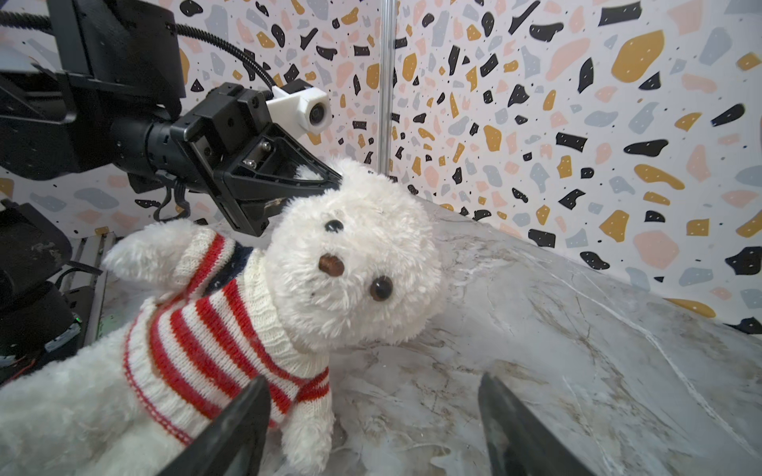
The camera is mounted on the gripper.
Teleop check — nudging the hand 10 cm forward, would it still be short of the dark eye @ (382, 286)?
Nope
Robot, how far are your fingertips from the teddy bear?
10.2 cm
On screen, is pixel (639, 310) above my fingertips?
Yep
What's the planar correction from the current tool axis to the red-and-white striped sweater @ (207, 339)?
9.6 cm left, 3.4 cm down
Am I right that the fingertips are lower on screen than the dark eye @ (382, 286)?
Yep
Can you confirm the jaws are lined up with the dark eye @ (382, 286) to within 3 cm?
Yep
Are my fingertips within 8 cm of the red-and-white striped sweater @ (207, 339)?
Nope
